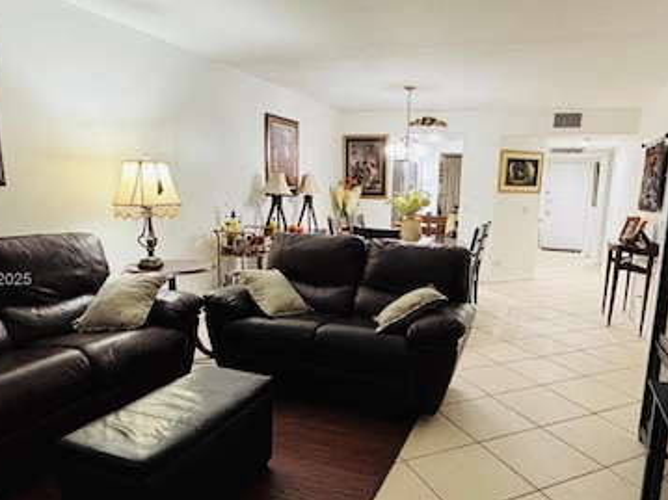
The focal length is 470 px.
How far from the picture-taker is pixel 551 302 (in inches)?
219

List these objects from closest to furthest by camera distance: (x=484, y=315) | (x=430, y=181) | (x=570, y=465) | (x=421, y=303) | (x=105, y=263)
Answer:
(x=570, y=465)
(x=421, y=303)
(x=105, y=263)
(x=484, y=315)
(x=430, y=181)

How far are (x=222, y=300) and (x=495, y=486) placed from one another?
1972mm

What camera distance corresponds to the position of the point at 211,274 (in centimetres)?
505

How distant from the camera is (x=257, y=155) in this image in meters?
5.56

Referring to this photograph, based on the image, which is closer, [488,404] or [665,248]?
[665,248]

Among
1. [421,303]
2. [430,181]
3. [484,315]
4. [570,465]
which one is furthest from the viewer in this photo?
[430,181]

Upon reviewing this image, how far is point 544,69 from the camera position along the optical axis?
438 cm

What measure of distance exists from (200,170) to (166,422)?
3341 millimetres

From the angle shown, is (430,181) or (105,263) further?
(430,181)

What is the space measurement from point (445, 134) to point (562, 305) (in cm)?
315

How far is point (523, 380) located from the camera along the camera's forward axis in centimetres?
322

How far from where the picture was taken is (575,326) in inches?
180

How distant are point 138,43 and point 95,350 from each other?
8.58 ft

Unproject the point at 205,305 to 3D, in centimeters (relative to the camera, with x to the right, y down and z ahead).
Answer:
(-80, 38, 317)

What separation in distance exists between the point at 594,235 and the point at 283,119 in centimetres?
642

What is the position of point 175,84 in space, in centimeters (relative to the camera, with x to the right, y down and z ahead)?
(-133, -142, 443)

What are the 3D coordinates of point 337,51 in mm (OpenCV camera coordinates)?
(72, -1694, 4227)

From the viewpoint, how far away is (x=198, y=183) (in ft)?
15.5

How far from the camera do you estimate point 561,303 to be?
17.9ft

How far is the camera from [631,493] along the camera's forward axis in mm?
1928

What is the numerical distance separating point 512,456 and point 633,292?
3.94 meters

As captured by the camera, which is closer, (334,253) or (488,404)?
(488,404)
